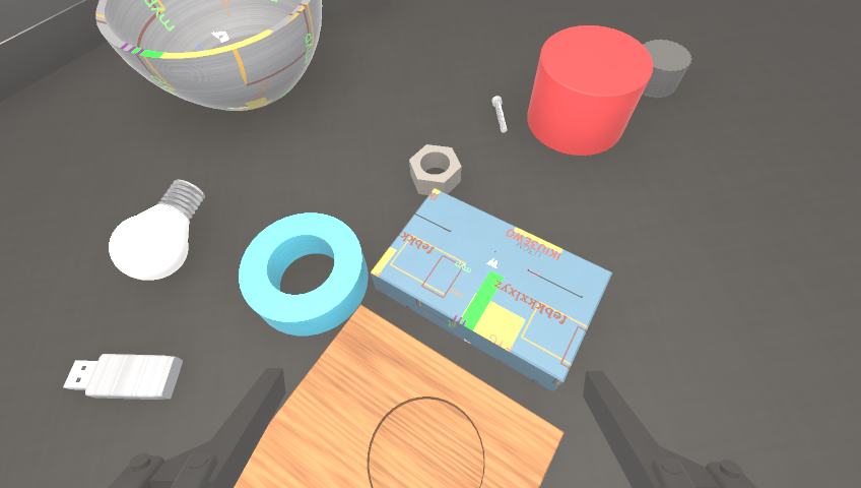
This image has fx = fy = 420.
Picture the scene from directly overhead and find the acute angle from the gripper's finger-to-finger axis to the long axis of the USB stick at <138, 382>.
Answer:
1°
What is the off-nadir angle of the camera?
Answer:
30°
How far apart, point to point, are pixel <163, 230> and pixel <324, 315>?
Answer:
4 inches
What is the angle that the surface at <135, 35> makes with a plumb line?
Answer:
16°
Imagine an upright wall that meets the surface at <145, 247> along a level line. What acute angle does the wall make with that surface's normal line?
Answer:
41°
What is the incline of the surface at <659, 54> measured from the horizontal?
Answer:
0°
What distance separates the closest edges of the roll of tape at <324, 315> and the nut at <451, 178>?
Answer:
2 inches
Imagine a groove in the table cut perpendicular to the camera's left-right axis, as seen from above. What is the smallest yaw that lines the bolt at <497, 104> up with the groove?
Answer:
2°
